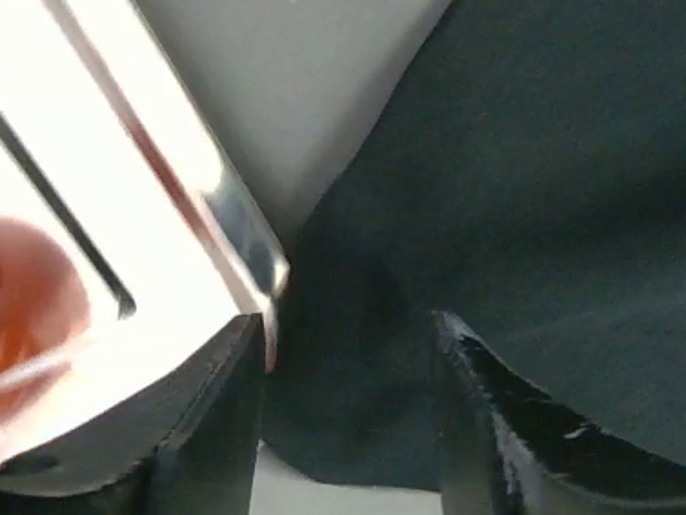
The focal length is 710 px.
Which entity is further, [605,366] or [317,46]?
[605,366]

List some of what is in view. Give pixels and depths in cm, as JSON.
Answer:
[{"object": "metal tray", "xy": [20, 113], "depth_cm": 15.0}]

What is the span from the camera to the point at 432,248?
0.167 metres

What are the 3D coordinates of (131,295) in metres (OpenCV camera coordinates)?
(-0.051, 0.009, 0.172)

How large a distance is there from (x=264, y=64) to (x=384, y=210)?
42 mm

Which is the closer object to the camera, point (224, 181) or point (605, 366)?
point (224, 181)

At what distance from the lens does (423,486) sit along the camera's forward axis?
0.671 feet

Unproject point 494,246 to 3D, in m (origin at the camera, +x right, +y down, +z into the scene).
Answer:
(0.035, -0.003, 0.167)

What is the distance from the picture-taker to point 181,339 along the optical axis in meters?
0.178

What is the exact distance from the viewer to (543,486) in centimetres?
6.4

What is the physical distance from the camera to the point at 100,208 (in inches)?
6.32

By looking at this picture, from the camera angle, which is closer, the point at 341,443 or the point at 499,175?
the point at 499,175

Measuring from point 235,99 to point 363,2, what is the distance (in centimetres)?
3.3

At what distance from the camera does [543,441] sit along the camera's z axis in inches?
3.26

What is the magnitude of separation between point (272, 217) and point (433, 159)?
3.9 centimetres

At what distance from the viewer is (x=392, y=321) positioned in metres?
0.177

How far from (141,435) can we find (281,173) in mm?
85

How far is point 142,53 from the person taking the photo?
0.139 meters
